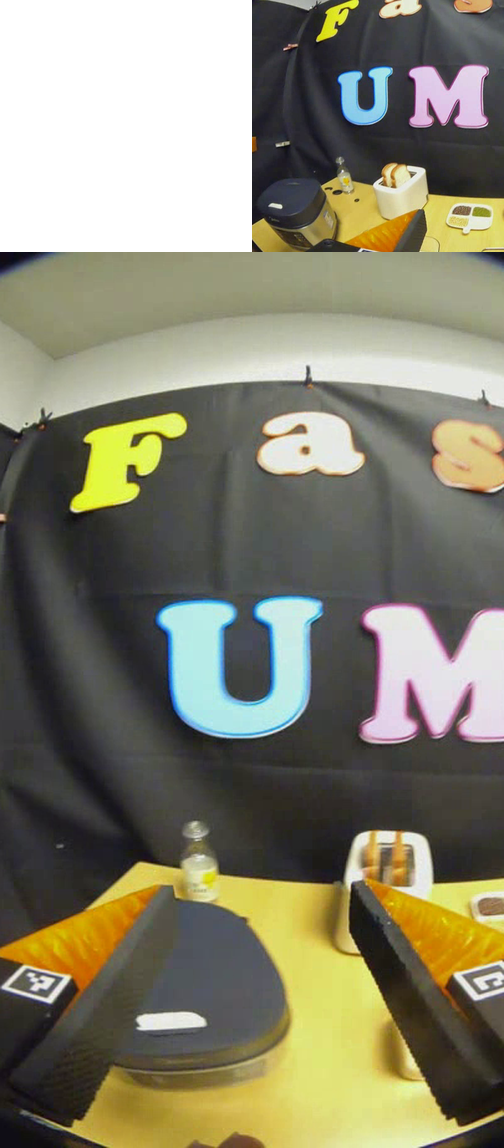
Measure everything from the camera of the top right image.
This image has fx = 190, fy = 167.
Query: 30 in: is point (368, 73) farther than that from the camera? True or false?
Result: True
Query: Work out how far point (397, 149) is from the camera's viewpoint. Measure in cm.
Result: Approximately 90.0 cm
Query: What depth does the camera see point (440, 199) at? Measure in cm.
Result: Approximately 69.1 cm
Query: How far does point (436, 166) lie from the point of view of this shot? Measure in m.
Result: Approximately 0.818 m
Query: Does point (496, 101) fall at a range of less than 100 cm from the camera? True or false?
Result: True
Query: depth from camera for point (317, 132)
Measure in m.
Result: Approximately 1.148 m
